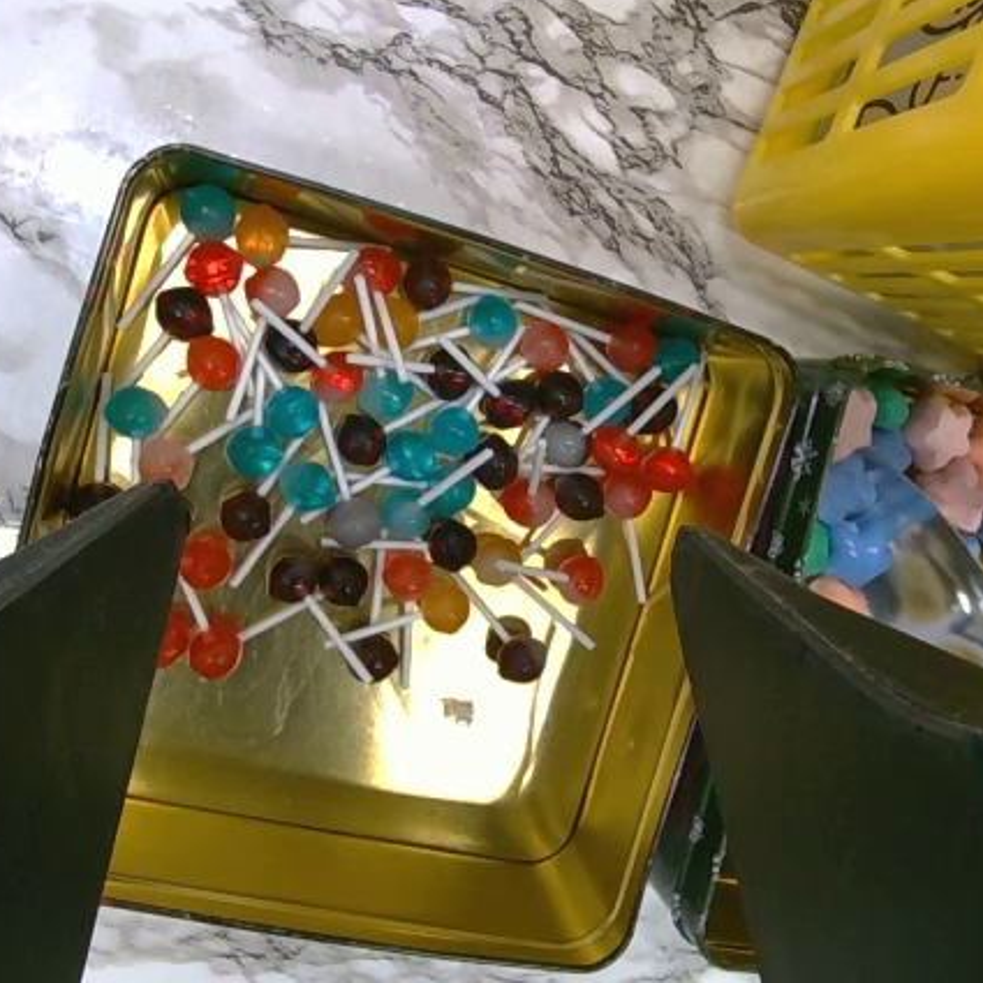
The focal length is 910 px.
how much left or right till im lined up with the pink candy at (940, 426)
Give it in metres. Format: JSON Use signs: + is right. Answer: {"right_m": 0.154}
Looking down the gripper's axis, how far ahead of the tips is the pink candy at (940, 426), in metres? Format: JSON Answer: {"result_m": 0.097}
